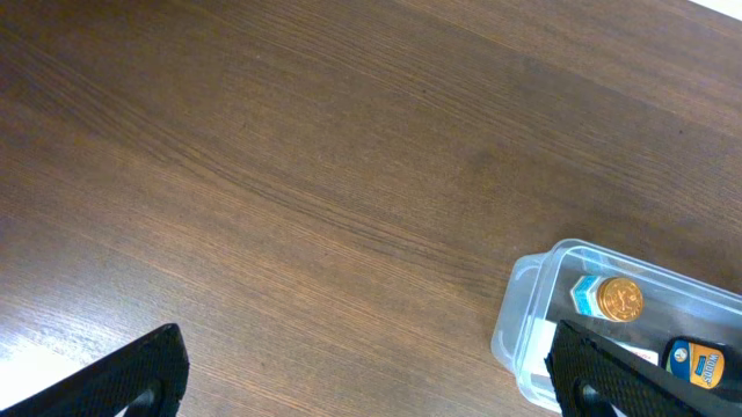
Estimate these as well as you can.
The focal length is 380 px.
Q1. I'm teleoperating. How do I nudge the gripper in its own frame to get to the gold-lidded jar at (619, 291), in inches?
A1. right: 8.9, then down: 5.7, then forward: 8.0

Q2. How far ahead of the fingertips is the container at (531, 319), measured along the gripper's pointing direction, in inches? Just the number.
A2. 6.2

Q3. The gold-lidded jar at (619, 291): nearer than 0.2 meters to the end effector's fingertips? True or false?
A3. False.

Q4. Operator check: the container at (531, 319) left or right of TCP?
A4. right

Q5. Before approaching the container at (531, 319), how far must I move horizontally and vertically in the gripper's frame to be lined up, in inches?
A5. right: 4.9, then down: 5.3

